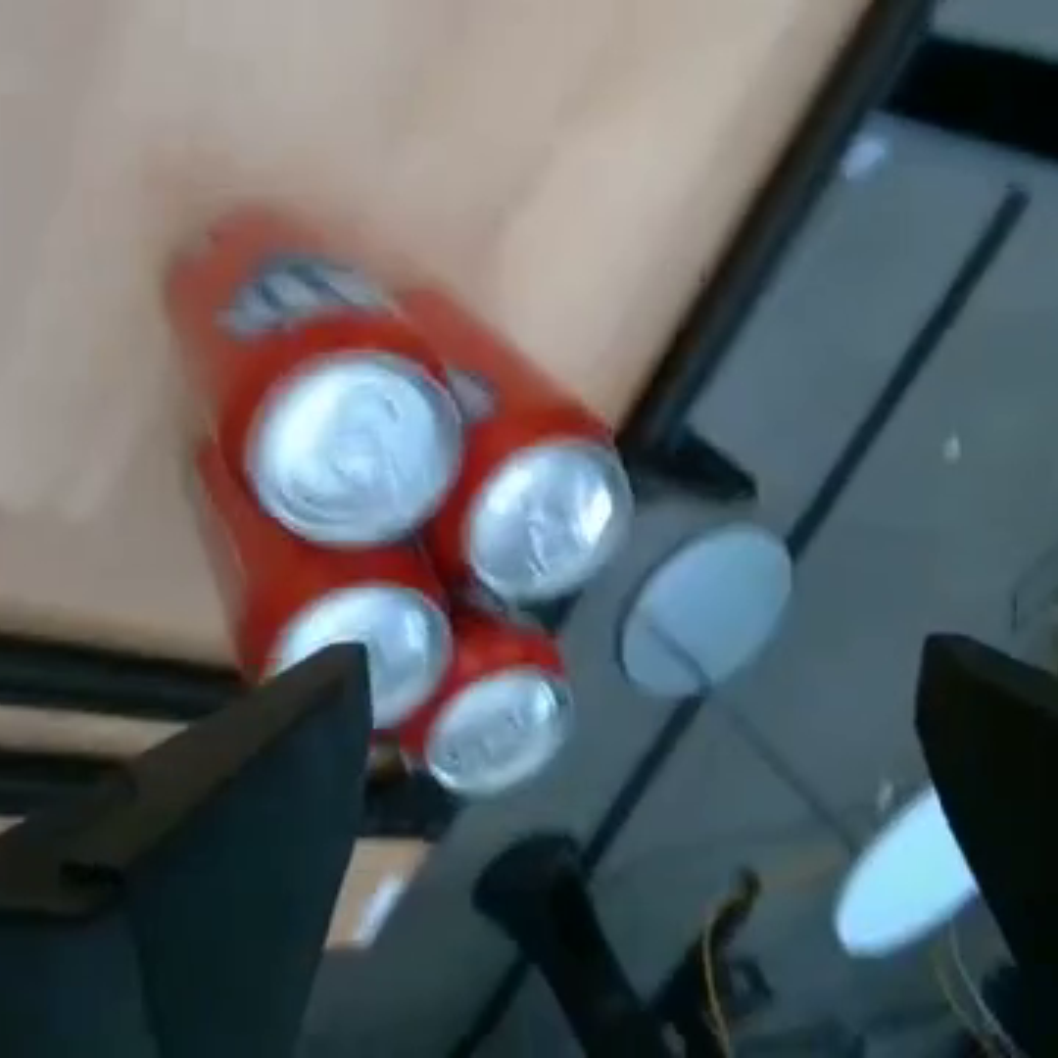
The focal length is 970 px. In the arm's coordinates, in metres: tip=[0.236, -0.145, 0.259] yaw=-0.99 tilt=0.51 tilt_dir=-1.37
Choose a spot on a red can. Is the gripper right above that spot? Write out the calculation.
Red can: at (324, 398)
Where the gripper would land: (198, 198)
Error right in the image: about 0.007 m
Error up in the image: about -0.028 m
Image right, in the arm's axes = (cos(yaw), sin(yaw)) = (cos(-0.99), sin(-0.99)) = (0.549, -0.836)
Image up, in the arm's axes = (-sin(yaw), cos(yaw)) = (0.836, 0.549)
Move = error right * image right + error up * image up = 0.007 * (0.549, -0.836) + (-0.028) * (0.836, 0.549) = (-0.020, -0.021) m
Target = tip + move = (0.236, -0.145) + (-0.020, -0.021) = (0.216, -0.166) m
Length of the move = sqrt((-0.020)^2 + (-0.021)^2) = 0.029 m
Lined up (within 0.02 m)? 0.029 >= 0.02, so no
